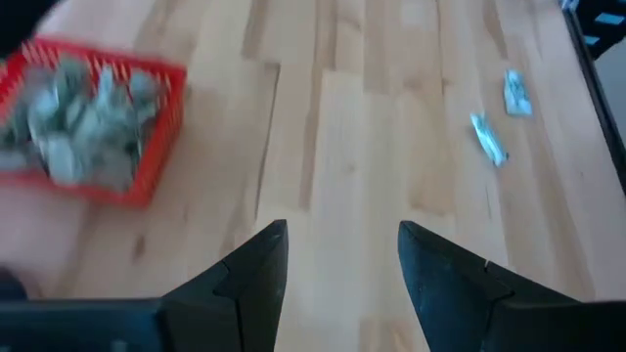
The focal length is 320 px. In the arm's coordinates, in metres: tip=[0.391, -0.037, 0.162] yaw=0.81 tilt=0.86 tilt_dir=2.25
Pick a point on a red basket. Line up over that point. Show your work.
Red basket: pixel (40, 53)
Where the gripper would land: (300, 298)
Offset right in the picture ≈ -0.214 m
Offset up in the picture ≈ 0.168 m
Picture right, in the arm's axes = (cos(yaw), sin(yaw)) = (cos(0.81), sin(0.81)) = (0.689, 0.724)
Picture up, in the arm's axes = (-sin(yaw), cos(yaw)) = (-0.724, 0.689)
Move = offset right × picture right + offset up × picture up = -0.214 × (0.689, 0.724) + 0.168 × (-0.724, 0.689) = (-0.269, -0.039) m
New position = tip + move = (0.391, -0.037) + (-0.269, -0.039) = (0.122, -0.076) m
Distance to move = √((-0.269)² + (-0.039)²) = 0.272 m
Lined up before the move (within 0.02 m)? 0.272 ≥ 0.02, so no
